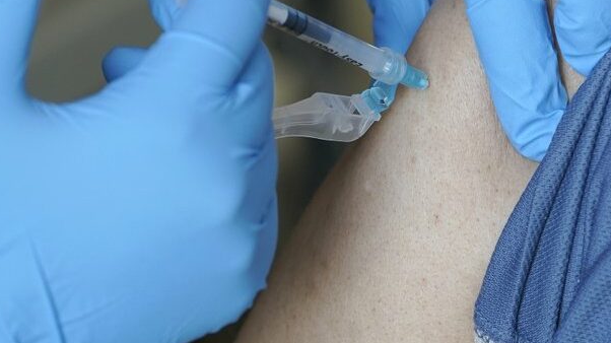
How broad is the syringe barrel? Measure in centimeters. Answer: 0.8 centimetres
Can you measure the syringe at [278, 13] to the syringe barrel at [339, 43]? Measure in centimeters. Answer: 2.1 centimetres
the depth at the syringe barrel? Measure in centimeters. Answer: 43.5 centimetres
